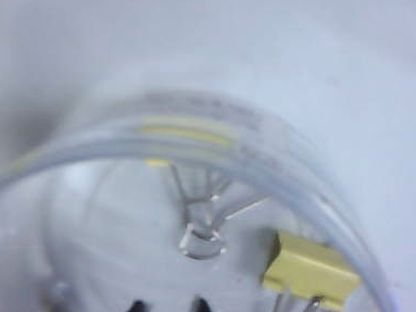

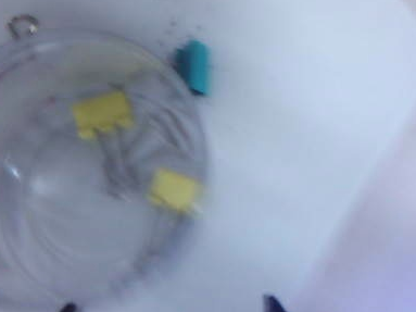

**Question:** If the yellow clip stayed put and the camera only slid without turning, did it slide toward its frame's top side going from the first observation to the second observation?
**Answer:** no

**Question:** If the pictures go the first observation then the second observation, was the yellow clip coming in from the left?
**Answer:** no

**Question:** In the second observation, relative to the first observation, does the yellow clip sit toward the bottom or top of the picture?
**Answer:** top

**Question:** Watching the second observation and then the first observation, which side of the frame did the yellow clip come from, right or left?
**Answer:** left

